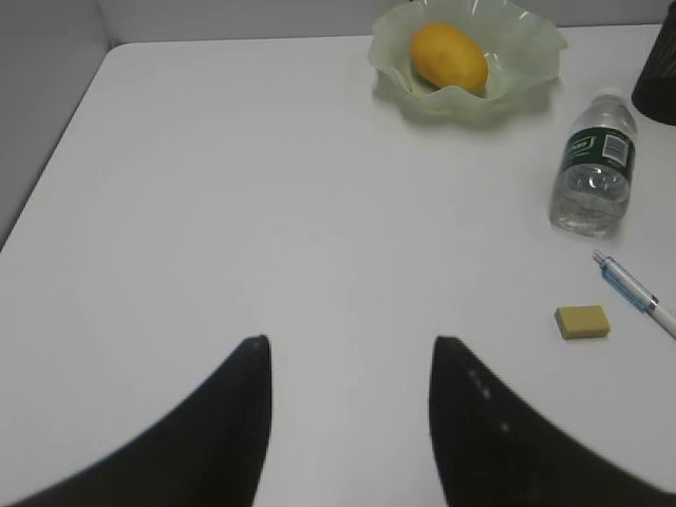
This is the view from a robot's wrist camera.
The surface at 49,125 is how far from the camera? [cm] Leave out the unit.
54.4
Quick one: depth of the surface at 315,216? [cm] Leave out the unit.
47.5
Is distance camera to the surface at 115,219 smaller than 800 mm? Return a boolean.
True
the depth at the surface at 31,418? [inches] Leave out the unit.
14.1
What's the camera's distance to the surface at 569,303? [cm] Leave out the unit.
40.5
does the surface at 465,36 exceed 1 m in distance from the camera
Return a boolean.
False
